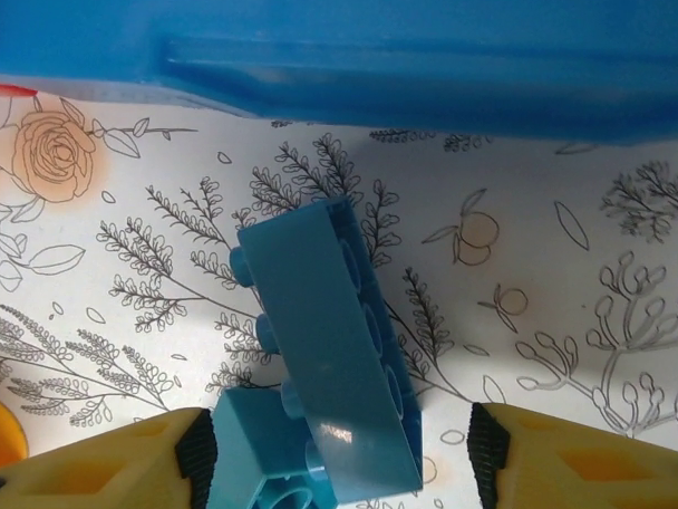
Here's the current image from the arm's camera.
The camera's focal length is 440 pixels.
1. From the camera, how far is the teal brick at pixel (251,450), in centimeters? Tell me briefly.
The camera is separated from the teal brick at pixel (251,450) by 10.1 cm.
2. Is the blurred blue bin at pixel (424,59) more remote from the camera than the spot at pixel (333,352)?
no
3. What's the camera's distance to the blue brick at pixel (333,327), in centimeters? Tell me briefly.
The camera is separated from the blue brick at pixel (333,327) by 8.6 cm.
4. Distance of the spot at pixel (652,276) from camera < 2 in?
no
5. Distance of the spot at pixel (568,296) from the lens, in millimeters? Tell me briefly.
In camera coordinates, the spot at pixel (568,296) has a depth of 108 mm.
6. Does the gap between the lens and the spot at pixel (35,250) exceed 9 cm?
yes
